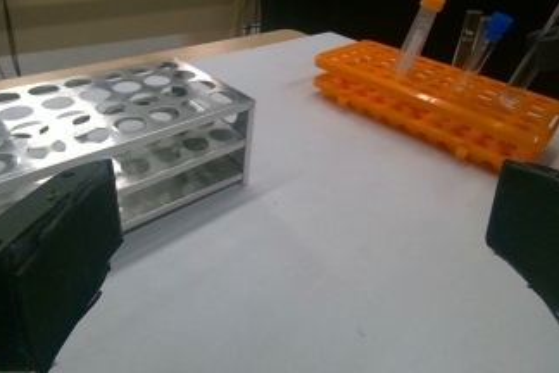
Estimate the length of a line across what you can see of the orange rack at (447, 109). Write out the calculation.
Real size ≈ 22.3 cm
Edges: (325, 70), (548, 142)
Size in pixels = √((548 − 325)² + (142 − 70)²) = 234 px
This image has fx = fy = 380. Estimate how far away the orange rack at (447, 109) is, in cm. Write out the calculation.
Depth = focal length × real size / size in pixels = 380 × 22.3 / 234 = 36.2 cm
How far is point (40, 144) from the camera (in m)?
0.20
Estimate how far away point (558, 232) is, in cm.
7.6
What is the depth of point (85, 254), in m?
0.07
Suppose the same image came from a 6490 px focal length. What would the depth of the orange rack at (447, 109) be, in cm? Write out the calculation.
Depth = focal length × real size / size in pixels = 6490 × 22.3 / 234 = 618.5 cm
